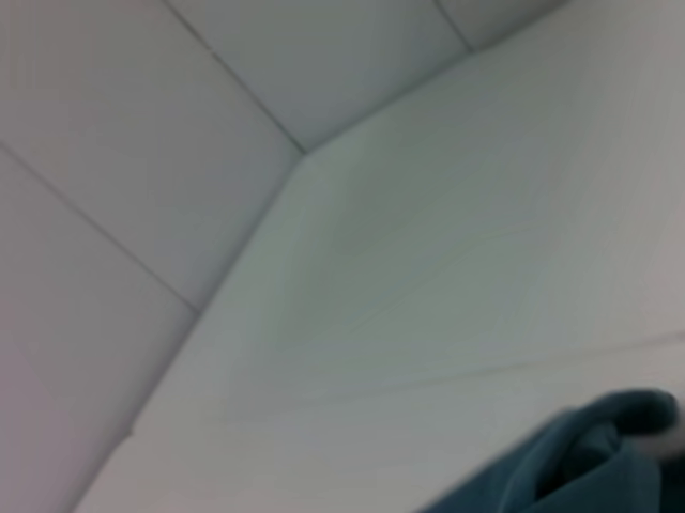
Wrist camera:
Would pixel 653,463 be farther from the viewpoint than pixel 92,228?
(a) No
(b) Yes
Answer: a
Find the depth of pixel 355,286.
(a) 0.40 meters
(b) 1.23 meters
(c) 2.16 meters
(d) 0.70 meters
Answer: d
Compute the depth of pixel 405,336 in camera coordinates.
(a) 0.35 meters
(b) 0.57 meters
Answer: b
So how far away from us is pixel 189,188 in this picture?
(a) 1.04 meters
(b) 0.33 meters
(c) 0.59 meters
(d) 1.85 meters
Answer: a
